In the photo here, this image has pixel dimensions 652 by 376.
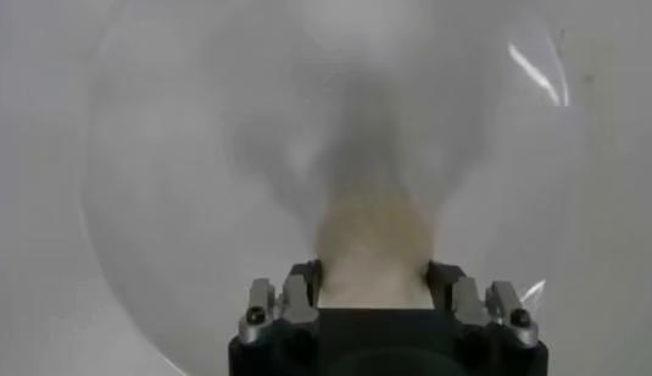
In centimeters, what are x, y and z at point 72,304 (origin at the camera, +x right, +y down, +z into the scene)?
(-14.6, 6.7, 24.3)

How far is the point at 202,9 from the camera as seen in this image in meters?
0.234

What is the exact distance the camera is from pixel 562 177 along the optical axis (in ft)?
0.890

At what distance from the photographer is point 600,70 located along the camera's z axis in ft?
0.892

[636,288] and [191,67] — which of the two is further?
[636,288]

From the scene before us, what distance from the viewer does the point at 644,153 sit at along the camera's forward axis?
0.280 m

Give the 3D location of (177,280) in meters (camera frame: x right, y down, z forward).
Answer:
(-0.088, 0.055, 0.247)

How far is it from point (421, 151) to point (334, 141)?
58 mm

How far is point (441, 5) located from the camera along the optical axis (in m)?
0.251

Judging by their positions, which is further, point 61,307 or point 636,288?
point 636,288

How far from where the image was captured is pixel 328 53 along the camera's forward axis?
248 millimetres

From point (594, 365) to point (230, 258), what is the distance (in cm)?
27.6

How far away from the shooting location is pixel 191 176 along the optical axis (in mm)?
242

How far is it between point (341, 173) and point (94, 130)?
0.145 meters

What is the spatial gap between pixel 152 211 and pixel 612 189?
1.033ft

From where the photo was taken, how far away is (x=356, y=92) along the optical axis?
25.1cm

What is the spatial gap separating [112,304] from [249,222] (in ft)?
0.302

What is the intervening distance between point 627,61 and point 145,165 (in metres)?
0.338

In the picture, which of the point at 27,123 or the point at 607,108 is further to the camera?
the point at 607,108

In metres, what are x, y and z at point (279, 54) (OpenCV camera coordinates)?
(-0.028, -0.082, 0.244)

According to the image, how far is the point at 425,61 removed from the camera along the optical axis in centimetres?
25.4
